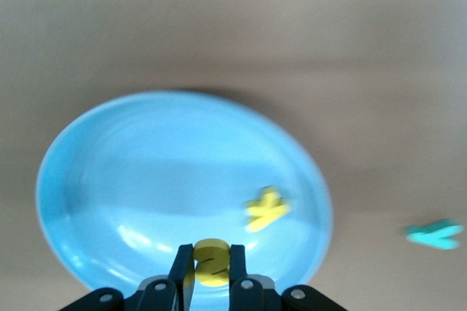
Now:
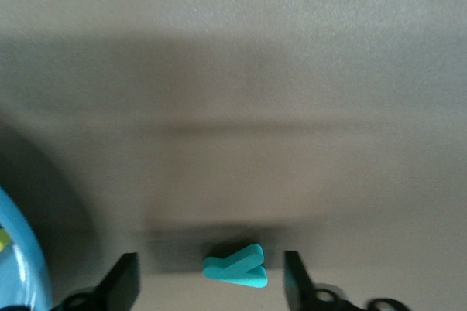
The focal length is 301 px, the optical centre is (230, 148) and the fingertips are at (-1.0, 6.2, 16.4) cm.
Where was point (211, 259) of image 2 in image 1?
[415, 227]
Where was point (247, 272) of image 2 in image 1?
[442, 238]
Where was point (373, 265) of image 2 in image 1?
out of view
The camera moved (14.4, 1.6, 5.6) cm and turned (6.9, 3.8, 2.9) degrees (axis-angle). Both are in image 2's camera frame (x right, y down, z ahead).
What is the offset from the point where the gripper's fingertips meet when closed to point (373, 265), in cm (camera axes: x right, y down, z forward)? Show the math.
In image 1: out of view, so can't triangulate
Depth ≈ 16.8 cm
Right of the camera = (x - centre x) * depth / focal length = (373 - 230) * 16.8 / 301 = 8.0 cm
Down from the camera = (y - centre y) * depth / focal length = (265 - 148) * 16.8 / 301 = 6.5 cm
Offset = (right, down, depth) - fingertips = (8.0, 6.5, 16.8) - (-1.0, 6.2, 16.4) = (9.0, 0.3, 0.4) cm
Is that point where the fingertips would close? no
